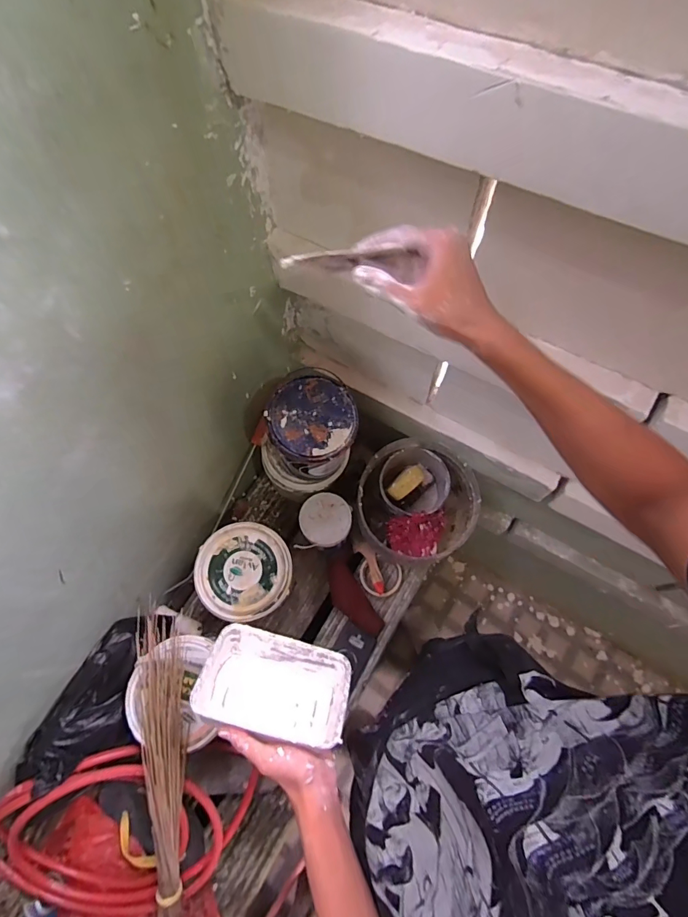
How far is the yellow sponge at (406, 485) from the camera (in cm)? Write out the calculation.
Edges: (388, 496), (423, 468)
Real size ≈ 9.1 cm
Size in the image = √((423 - 388)² + (496 - 468)²) = 45 px
Focal length ≈ 430 px
Depth = focal length · real size / size in the image = 430 · 9.1 / 45 = 87.0 cm
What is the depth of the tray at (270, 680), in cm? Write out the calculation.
Edges: (201, 669), (346, 712)
Real size ≈ 18.3 cm
Size in the image = √((346 - 201)² + (712 - 669)²) = 151 px
Depth = focal length · real size / size in the image = 430 · 18.3 / 151 = 52.1 cm
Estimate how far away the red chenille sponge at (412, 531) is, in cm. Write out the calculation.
Edges: (385, 533), (444, 532)
Real size ≈ 12.1 cm
Size in the image = √((444 - 385)² + (533 - 532)²) = 59 px
Depth = focal length · real size / size in the image = 430 · 12.1 / 59 = 88.2 cm
